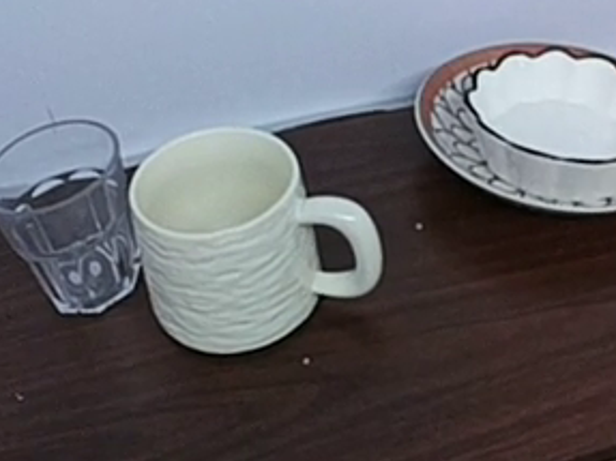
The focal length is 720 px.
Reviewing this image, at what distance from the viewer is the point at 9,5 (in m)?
0.47

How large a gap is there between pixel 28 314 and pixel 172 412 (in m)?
0.13

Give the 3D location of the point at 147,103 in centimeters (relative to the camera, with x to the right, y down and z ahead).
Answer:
(-12.4, -9.6, 54.1)

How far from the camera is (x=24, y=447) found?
36.3cm

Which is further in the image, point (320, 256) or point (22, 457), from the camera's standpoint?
point (320, 256)

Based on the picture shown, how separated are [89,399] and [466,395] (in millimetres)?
205

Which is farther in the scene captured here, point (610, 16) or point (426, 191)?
point (610, 16)

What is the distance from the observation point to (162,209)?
1.292ft

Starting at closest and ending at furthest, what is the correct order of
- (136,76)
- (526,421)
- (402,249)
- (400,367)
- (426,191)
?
(526,421), (400,367), (402,249), (426,191), (136,76)

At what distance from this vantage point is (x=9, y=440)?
0.37 m

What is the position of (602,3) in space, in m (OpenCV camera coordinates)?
(0.247, -0.202, 0.570)

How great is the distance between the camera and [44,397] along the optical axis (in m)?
0.39

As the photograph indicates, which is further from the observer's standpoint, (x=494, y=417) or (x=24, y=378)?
(x=24, y=378)

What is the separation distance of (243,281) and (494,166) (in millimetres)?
182

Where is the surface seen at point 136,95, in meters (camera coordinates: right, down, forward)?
(-0.131, -0.101, 0.534)

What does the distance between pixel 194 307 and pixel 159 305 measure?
1.20 inches

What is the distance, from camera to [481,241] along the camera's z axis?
0.44 metres

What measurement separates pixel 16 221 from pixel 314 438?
19.5 centimetres

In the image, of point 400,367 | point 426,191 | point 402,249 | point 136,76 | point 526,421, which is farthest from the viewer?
point 136,76

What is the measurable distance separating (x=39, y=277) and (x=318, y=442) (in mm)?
195

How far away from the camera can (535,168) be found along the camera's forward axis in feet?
1.37

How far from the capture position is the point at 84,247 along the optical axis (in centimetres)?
39.8

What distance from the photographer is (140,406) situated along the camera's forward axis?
0.38 metres
